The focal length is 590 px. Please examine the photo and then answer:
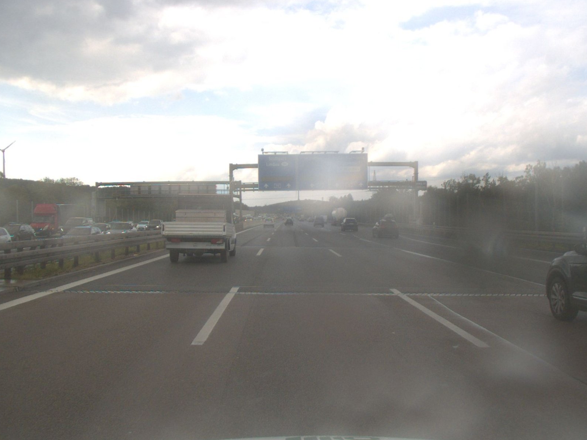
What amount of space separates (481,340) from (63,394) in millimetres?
4867

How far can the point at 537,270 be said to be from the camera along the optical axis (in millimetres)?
17449

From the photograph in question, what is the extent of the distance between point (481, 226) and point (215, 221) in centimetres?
3437

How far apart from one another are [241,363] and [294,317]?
2.97 metres

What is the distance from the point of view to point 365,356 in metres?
6.43

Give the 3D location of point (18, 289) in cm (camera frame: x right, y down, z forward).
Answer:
(-559, 134, 1219)

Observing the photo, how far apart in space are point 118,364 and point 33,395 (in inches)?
41.3

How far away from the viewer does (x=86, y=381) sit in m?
5.45

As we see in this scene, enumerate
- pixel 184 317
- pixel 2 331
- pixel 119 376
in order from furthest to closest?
pixel 184 317 → pixel 2 331 → pixel 119 376

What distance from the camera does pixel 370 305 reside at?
10120 mm

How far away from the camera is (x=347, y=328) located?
8080 mm

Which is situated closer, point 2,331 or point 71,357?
point 71,357

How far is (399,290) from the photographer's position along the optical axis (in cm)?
1255

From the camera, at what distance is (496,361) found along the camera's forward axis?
6.27 metres

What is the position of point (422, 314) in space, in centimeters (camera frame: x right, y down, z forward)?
(208, 144, 953)

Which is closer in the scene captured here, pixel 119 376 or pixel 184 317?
pixel 119 376

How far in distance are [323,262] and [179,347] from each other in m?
13.3

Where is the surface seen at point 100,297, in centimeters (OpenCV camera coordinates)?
(-359, 137, 1109)

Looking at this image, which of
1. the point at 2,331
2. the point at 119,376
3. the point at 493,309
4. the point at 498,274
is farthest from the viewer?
the point at 498,274

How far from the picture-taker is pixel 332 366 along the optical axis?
19.7ft

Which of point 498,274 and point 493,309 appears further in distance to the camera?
point 498,274

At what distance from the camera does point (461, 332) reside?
785 centimetres

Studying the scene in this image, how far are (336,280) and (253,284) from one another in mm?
1981
